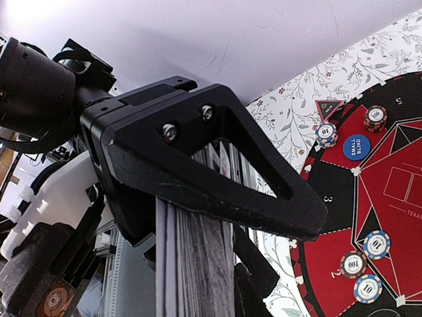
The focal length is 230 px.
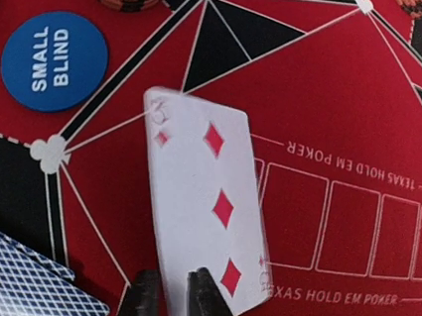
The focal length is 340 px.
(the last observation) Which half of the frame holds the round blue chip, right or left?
Left.
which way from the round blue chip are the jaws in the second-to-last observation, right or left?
Left.
